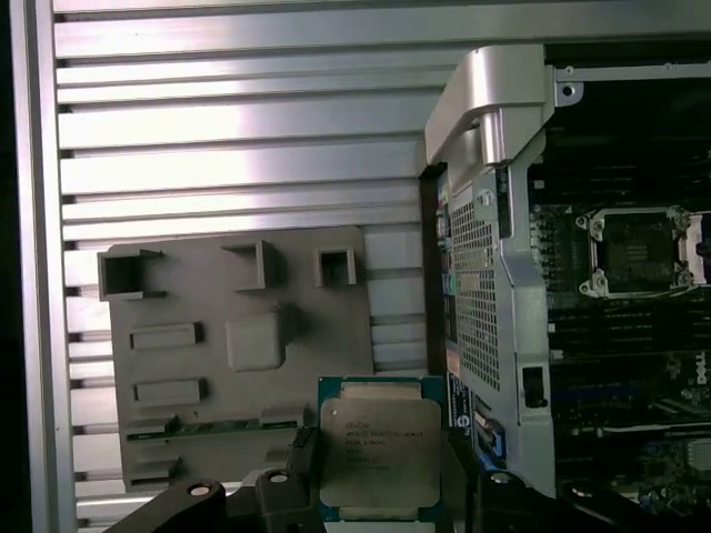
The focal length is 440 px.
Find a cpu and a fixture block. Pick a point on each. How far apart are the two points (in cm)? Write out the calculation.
Cpu: at (377, 443), depth ≈ 15.3 cm
Fixture block: at (232, 355), depth ≈ 23.3 cm
Gap in the image plane ≈ 7.4 cm
Depth gap = 23.3 - 15.3 = 8.0 cm
Total distance = √(gap in the image plane² + depth gap²) = √(7.4² + 8.0²) = 10.9 cm
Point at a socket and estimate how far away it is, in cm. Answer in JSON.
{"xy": [640, 251], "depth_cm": 36.5}
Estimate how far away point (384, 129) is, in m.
0.382
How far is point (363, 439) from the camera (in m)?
0.153
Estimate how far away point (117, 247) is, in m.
0.357
